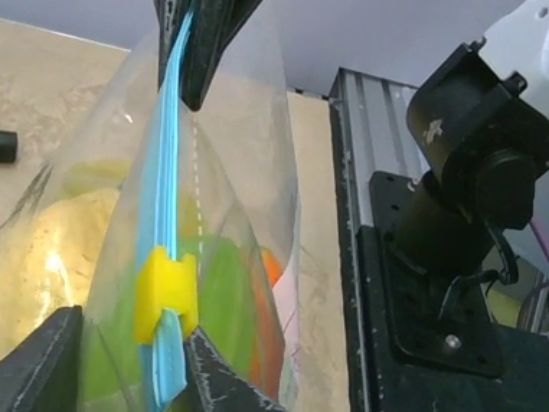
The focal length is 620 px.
- camera depth of the spot at pixel <18, 323>: 0.195 metres.
- the spot at pixel <369, 179> depth (from camera): 0.558 metres.
- closer to camera (the spot at pixel <309, 402> vs the spot at pixel <327, 104>): The spot at pixel <309, 402>.
- the spot at pixel <347, 56> camera depth: 0.706 metres.
- nearest to cam (the spot at pixel <525, 87>|the spot at pixel <5, 306>): The spot at pixel <5, 306>.
